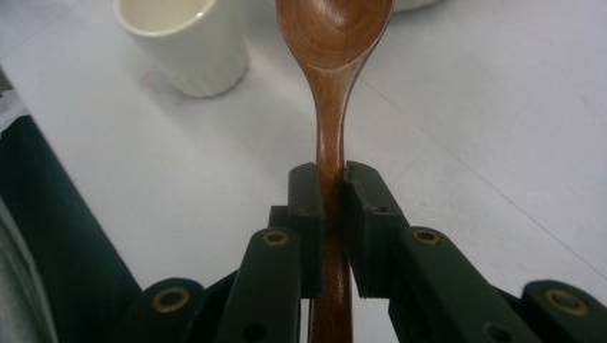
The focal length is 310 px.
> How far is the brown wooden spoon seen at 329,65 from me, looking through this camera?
9.6 centimetres.
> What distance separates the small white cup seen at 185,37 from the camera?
16.9 centimetres.
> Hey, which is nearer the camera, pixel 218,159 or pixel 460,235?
Pixel 460,235.
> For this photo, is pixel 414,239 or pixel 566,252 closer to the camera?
Pixel 414,239.
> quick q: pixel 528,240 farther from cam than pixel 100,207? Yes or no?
No.
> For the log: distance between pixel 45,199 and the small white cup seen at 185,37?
24.2 centimetres.
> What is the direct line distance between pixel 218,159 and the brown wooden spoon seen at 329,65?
13.8 centimetres.
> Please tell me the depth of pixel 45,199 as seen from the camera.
29.4 centimetres.
